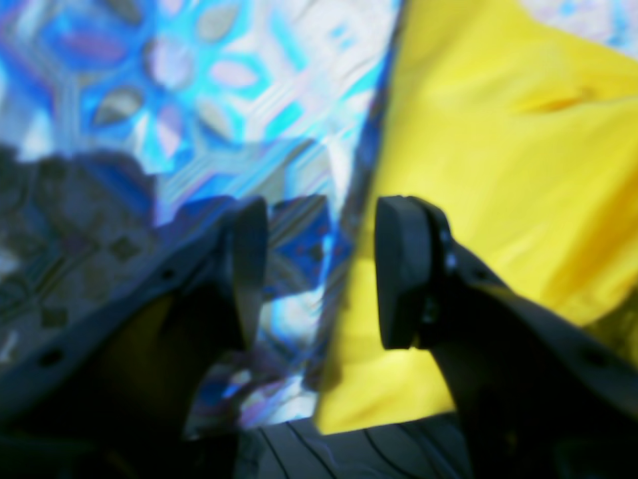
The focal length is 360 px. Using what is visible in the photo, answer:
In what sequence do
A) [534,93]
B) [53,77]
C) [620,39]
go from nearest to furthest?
[53,77] < [534,93] < [620,39]

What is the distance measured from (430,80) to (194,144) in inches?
3.52

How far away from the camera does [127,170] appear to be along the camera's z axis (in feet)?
0.415

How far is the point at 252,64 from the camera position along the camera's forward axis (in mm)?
133

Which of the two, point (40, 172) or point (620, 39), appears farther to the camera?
point (620, 39)

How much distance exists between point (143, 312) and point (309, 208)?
0.091 metres

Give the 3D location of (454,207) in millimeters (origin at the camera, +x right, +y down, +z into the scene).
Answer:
(56, -13, 147)

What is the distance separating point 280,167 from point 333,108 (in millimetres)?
33

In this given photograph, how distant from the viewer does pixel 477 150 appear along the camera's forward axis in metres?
0.144

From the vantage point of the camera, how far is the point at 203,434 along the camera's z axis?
16.4 centimetres

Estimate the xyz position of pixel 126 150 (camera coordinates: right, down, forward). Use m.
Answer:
(-0.065, -0.030, 0.125)

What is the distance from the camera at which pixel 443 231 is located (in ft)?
0.290

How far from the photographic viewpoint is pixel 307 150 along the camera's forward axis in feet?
0.483

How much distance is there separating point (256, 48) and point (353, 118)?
0.045 metres

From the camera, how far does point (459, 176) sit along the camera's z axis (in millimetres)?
144

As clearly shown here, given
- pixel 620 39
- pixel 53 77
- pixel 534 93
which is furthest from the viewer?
pixel 620 39

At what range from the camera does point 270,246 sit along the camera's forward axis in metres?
0.152

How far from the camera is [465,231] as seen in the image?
0.499 ft

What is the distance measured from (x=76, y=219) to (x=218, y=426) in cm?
10.7

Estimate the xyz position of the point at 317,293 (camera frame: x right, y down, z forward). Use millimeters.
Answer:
(-1, 25, 166)

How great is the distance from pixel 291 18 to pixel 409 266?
0.105 metres

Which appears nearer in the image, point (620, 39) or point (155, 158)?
point (155, 158)

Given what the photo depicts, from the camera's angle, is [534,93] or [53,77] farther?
[534,93]
